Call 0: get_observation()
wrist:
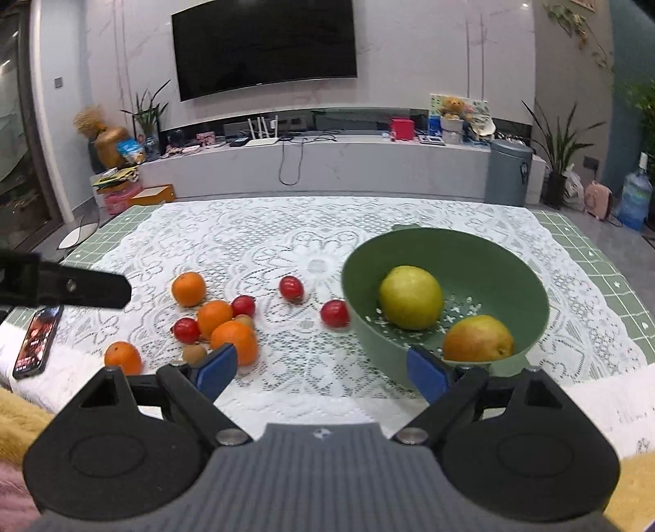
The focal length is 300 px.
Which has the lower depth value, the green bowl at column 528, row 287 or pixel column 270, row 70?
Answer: the green bowl at column 528, row 287
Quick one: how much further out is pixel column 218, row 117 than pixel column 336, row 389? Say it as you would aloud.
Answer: one thousand six hundred four millimetres
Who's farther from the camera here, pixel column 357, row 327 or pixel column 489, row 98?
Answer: pixel column 489, row 98
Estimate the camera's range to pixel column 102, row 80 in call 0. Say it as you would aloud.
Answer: one thousand six hundred eighty-five millimetres
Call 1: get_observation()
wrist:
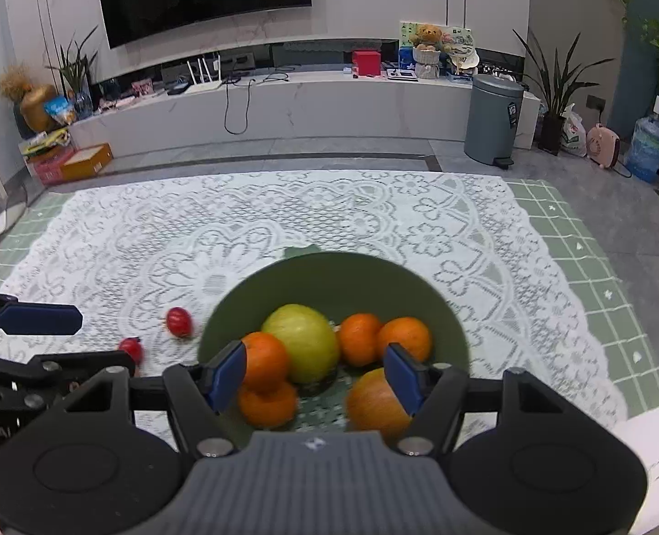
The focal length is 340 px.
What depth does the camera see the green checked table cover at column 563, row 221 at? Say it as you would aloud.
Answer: four hundred sixty-six millimetres
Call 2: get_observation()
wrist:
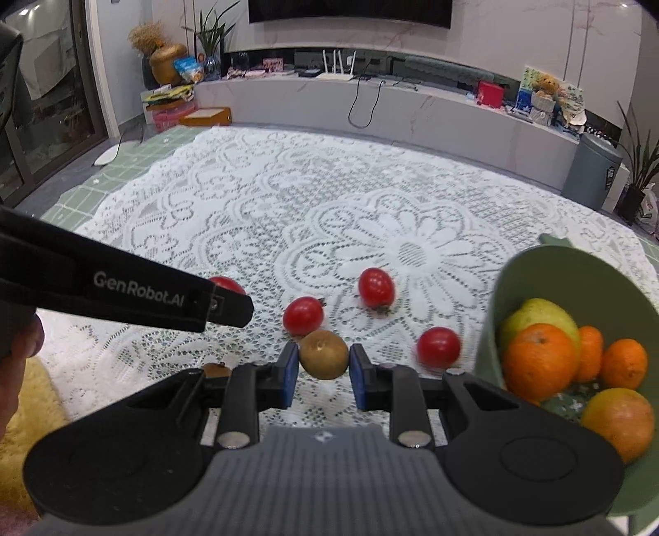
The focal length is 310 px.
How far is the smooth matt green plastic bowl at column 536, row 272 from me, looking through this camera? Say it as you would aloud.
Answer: one hundred eighty-seven millimetres
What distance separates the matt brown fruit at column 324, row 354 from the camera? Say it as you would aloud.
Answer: one hundred thirty-seven millimetres
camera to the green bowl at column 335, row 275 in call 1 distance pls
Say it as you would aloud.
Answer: three hundred seven millimetres
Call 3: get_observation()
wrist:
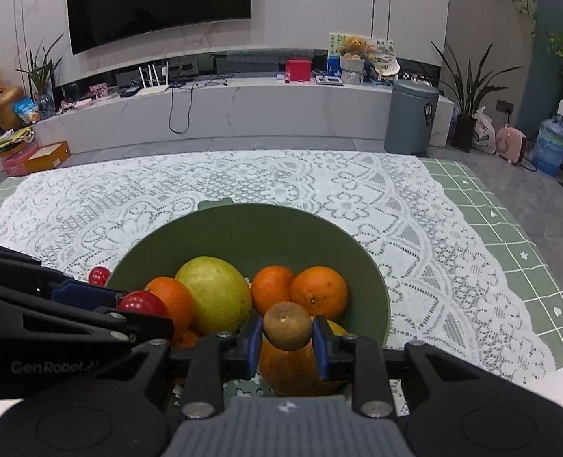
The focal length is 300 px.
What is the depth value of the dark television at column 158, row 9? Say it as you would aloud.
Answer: one thousand three hundred thirty millimetres
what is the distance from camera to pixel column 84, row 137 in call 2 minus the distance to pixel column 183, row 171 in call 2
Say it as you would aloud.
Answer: one thousand four hundred one millimetres
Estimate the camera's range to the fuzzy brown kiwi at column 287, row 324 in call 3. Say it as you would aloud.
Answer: one hundred thirty-five millimetres
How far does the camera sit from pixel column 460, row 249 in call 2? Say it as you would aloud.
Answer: three hundred five millimetres
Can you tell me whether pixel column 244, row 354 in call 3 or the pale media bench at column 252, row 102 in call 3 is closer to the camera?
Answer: pixel column 244, row 354 in call 3
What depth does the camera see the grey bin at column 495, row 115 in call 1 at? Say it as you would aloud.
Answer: one thousand two hundred ninety millimetres
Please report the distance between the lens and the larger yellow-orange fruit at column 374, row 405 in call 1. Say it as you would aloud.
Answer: two hundred twenty-five millimetres
